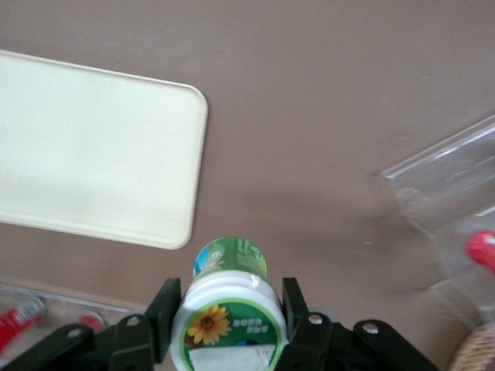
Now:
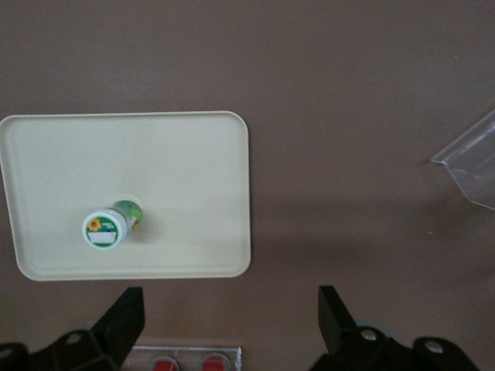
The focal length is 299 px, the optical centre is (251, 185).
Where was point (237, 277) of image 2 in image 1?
[173, 251]
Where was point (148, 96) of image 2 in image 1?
[113, 54]
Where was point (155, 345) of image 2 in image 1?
[84, 300]
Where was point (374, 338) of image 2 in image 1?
on the gripper
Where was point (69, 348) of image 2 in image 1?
on the gripper
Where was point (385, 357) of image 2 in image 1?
on the gripper
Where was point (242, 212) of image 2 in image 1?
[188, 188]
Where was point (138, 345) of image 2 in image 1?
[67, 297]
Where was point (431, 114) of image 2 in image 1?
[389, 128]
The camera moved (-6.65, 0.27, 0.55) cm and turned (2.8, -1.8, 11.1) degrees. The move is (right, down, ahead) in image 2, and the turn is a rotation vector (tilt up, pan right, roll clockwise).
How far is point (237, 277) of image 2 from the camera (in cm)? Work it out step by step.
Same point in image 1: (173, 251)
Lens distortion: small
Corrected for the turn = (173, 251) rotated by (-2.8, 1.8, -11.1) degrees = (198, 279)
Shift in x = 198 - 237 = -39 px
Pixels from centre = 198 - 251 = -53 px
Depth = (focal length * move right - pixels from centre * move ahead) / shift = (299 * (-6.65) - (-53) * 0.55) / (-39) = (-1988.35 - (-29.15)) / (-39) = -1959.2 / (-39) = 50.2 cm
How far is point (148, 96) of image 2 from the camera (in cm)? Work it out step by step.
Same point in image 1: (113, 54)
Lens distortion: small
Corrected for the turn = (113, 54) rotated by (-2.8, 1.8, -11.1) degrees = (106, 100)
Shift in x = 106 - 148 = -42 px
Pixels from centre = 106 - 251 = -145 px
Depth = (focal length * move right - pixels from centre * move ahead) / shift = (299 * (-6.65) - (-145) * 0.55) / (-42) = (-1988.35 - (-79.75)) / (-42) = -1908.6 / (-42) = 45.4 cm
